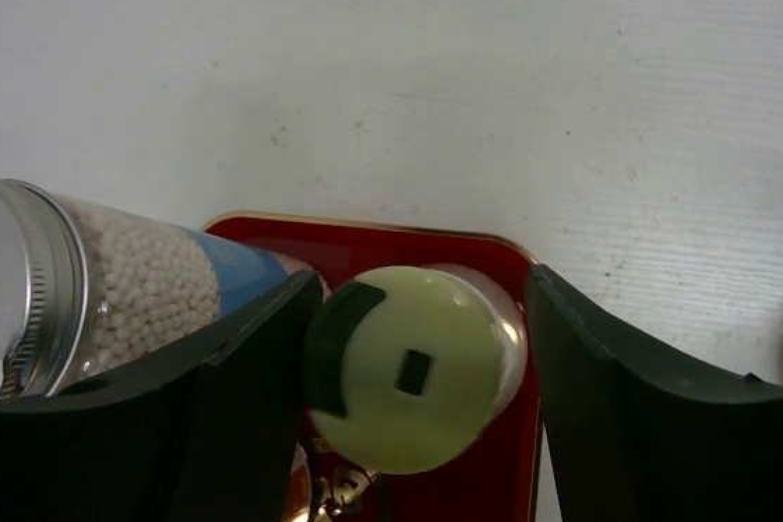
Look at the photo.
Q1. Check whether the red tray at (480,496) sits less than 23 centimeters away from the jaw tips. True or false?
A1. True.

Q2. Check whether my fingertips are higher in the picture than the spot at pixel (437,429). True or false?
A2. True.

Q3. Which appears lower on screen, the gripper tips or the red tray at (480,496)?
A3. The red tray at (480,496).

